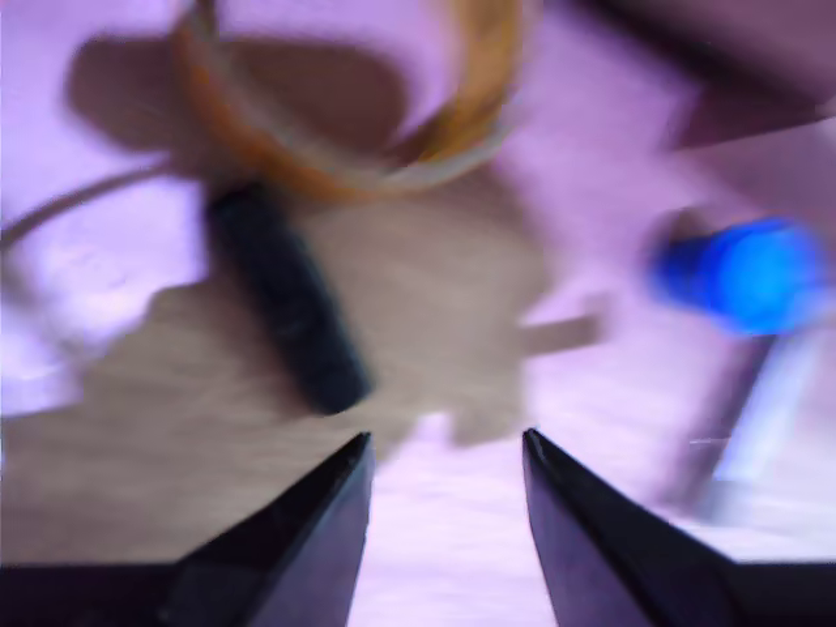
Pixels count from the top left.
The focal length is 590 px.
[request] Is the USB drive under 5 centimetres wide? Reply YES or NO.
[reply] YES.
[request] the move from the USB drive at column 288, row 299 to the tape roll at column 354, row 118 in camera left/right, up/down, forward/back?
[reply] 1.7 centimetres right, then 5.6 centimetres up, then 1.4 centimetres forward.
